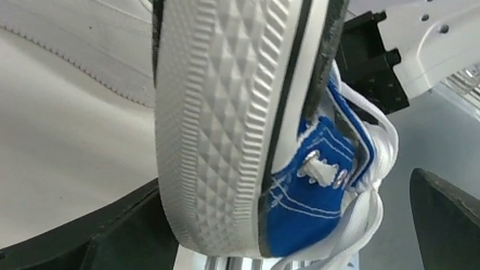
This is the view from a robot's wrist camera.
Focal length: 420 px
Question: How far is the shelved blue sneaker at (x=264, y=179) from me, looking through this camera in centimeters? Round it. Answer in JSON.
Answer: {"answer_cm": 10}

